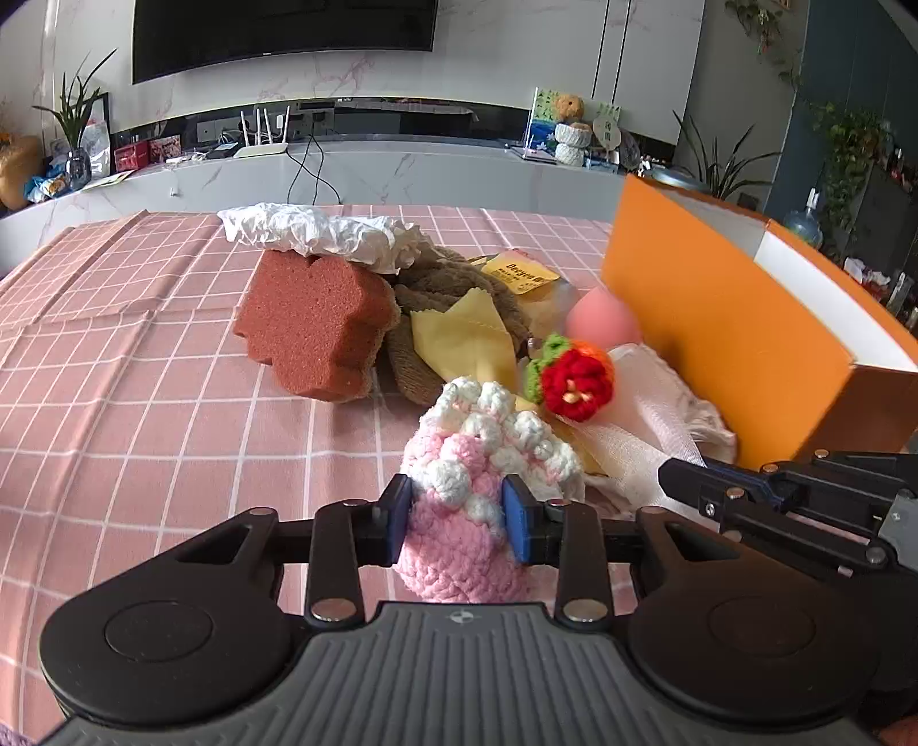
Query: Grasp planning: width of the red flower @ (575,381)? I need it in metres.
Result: 0.034 m
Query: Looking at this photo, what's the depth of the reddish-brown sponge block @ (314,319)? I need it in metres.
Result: 0.206 m
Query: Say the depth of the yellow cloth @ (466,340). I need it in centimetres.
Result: 23.2 cm
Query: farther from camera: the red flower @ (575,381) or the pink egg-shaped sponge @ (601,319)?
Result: the pink egg-shaped sponge
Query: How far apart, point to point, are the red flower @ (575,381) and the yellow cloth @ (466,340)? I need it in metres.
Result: 0.065 m
